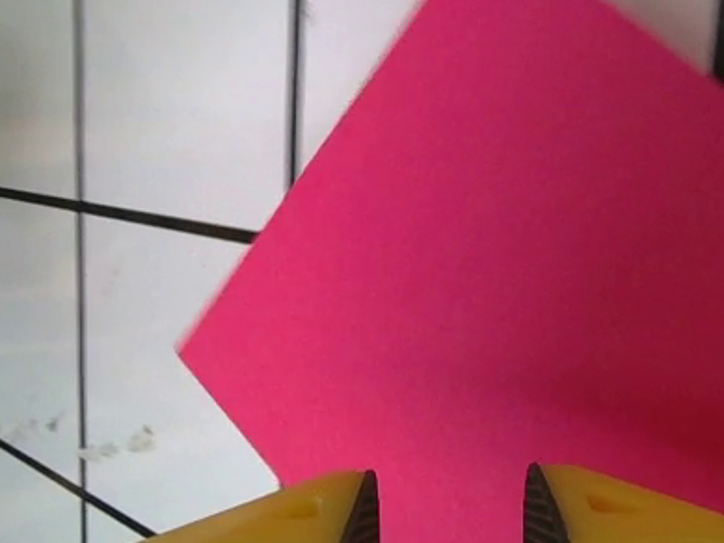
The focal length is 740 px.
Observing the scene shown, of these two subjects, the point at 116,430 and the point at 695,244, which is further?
the point at 116,430

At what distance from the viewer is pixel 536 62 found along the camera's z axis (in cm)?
9.6

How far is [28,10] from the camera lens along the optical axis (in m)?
0.26

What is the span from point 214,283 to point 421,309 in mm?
111

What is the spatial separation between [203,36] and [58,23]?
0.08 m

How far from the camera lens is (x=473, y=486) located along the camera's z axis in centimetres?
10.6

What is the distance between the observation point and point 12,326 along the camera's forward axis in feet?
0.96

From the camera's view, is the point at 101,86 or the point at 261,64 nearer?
the point at 261,64

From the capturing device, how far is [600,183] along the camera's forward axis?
0.290ft

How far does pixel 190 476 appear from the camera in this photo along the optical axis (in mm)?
224

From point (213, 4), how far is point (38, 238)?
0.399 feet

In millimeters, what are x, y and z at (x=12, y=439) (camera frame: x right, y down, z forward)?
(-135, 65, 302)

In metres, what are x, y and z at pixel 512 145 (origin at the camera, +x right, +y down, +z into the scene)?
(0.020, -0.017, 0.097)

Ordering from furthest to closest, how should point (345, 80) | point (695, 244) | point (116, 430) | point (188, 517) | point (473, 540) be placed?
point (116, 430), point (188, 517), point (345, 80), point (473, 540), point (695, 244)

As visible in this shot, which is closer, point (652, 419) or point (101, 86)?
point (652, 419)

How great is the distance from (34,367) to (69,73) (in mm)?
109

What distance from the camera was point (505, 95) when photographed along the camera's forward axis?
98 mm

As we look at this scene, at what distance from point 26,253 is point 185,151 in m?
0.10

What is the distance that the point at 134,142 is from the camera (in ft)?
0.74

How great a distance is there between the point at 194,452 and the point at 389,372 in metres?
0.13

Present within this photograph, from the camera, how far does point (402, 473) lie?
0.12 metres

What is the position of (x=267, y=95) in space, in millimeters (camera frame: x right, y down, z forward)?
(-23, -44, 185)

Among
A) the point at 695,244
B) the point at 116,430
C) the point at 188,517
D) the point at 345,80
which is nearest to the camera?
the point at 695,244
